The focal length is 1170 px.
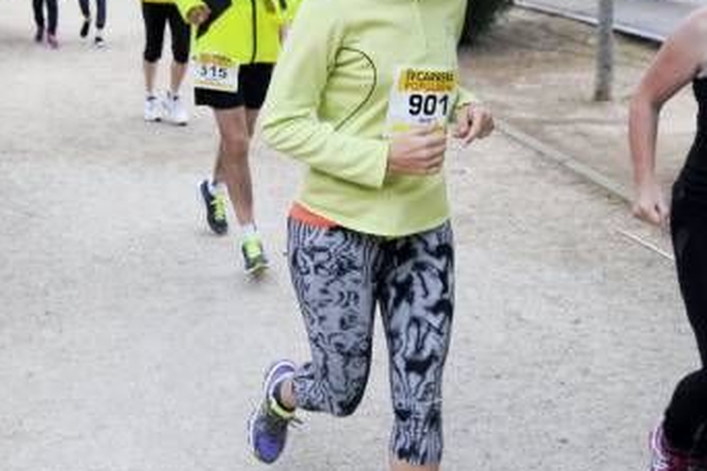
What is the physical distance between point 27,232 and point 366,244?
3.86 meters

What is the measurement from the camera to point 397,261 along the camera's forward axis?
3.15 meters

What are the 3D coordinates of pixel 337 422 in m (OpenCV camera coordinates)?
(-0.06, 0.66, 4.24)

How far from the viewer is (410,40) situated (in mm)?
2994

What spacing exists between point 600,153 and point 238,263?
12.2 feet

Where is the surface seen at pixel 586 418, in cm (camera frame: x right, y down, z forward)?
(84, 66, 435)

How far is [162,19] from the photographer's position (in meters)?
9.14

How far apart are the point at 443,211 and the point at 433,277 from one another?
18 cm

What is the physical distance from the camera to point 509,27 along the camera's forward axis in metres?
15.8

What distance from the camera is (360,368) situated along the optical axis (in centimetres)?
323

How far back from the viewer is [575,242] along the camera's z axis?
6.50 meters

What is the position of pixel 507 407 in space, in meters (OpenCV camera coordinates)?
(0.57, 0.63, 4.42)

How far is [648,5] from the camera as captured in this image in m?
19.1

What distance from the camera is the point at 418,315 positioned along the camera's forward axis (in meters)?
3.08

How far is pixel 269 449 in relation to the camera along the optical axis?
12.7 ft

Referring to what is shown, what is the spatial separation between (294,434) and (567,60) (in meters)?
9.95

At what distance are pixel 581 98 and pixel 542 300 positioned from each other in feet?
19.3

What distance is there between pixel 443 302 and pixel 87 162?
17.9 ft
